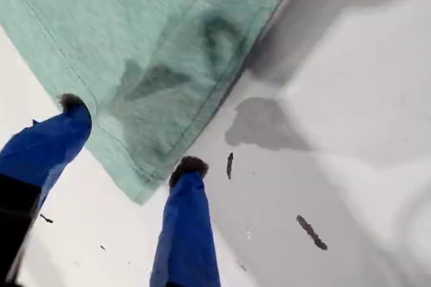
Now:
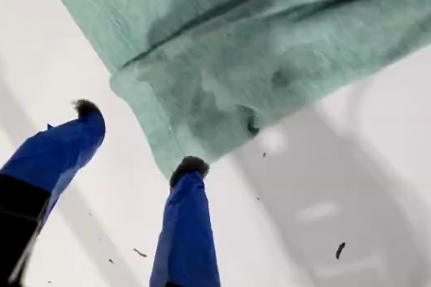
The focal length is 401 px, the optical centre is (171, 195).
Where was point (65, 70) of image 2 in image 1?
out of view
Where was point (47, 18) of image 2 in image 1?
out of view
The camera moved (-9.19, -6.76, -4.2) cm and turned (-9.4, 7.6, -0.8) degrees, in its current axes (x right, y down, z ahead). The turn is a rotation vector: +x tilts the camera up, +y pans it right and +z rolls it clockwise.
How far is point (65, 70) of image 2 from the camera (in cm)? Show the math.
Same point in image 1: out of view, so can't triangulate
Estimated depth ≈ 24.2 cm
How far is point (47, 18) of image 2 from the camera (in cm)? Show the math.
Same point in image 1: out of view, so can't triangulate
Estimated depth ≈ 22.8 cm
